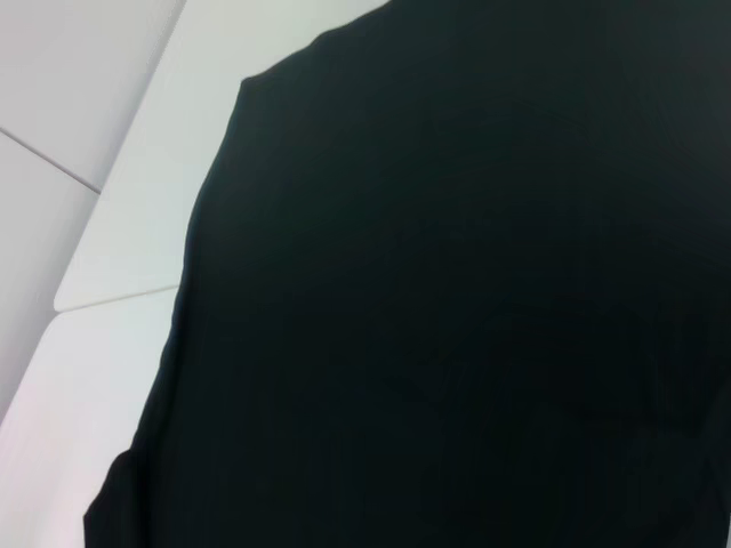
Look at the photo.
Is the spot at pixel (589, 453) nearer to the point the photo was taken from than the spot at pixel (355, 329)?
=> yes
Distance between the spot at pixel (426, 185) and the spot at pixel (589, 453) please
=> about 9.2in
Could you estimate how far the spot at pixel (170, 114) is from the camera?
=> about 35.9in
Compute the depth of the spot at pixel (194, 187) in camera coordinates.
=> about 29.9in
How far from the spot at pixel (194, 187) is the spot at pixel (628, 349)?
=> about 21.3in
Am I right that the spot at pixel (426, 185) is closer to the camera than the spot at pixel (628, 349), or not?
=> no
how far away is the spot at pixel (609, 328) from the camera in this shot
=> about 13.9in
